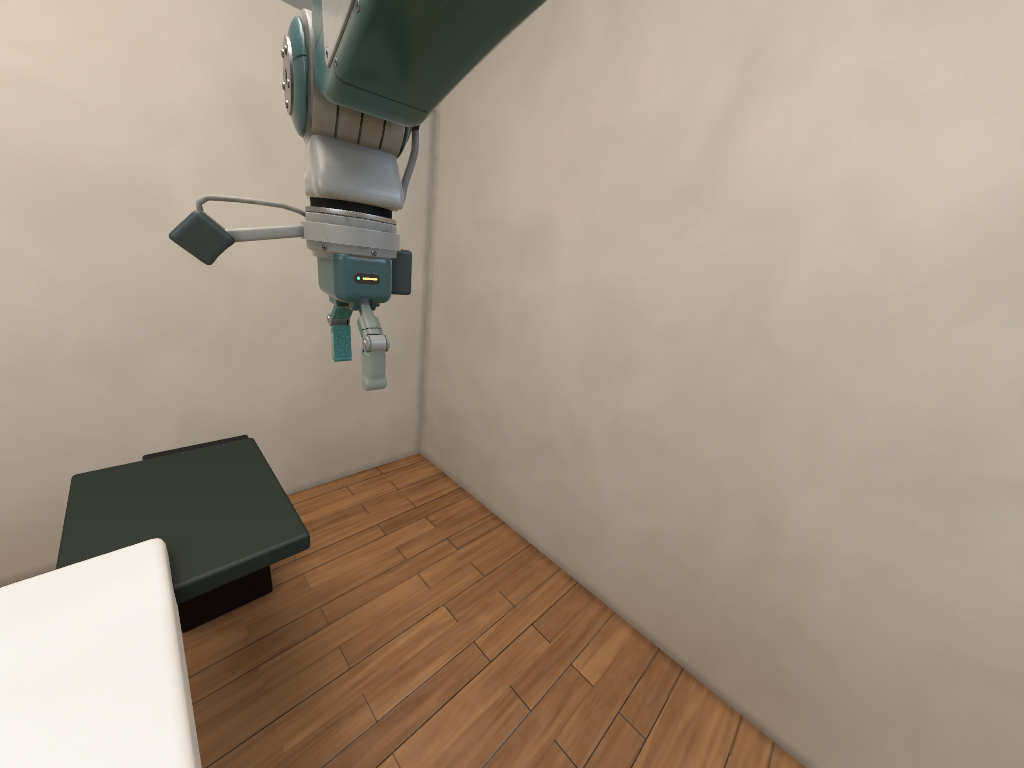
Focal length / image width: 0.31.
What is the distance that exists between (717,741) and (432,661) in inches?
34.77

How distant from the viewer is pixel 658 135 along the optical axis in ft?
3.451

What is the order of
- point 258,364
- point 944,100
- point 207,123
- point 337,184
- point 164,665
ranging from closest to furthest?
point 337,184
point 164,665
point 944,100
point 207,123
point 258,364

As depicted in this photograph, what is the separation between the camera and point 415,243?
73.67 inches

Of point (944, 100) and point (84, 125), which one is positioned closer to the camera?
point (944, 100)

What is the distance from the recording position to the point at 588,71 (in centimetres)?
117.1

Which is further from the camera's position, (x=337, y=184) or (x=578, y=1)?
(x=578, y=1)

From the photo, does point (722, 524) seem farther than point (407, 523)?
No

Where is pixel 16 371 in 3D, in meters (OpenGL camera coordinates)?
(-1.517, 0.038, -1.101)

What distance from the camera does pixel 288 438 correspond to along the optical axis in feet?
5.679

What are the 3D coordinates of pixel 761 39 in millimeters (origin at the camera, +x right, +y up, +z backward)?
(598, 825, -861)

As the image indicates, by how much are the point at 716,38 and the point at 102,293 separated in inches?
77.47

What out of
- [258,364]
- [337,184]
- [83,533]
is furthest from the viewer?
[258,364]

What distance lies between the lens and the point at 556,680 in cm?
116.0

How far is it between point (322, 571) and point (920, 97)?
215.8 centimetres

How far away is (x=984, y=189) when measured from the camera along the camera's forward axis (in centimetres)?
67.2

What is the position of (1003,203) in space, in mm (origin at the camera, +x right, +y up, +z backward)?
(902, 331, -659)

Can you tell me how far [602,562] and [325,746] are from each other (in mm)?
1006

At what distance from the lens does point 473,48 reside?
0.148m

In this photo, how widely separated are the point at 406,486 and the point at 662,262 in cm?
167.0

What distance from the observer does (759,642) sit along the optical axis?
3.489 feet

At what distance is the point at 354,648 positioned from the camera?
1175 mm

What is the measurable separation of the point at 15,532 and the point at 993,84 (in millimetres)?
2791
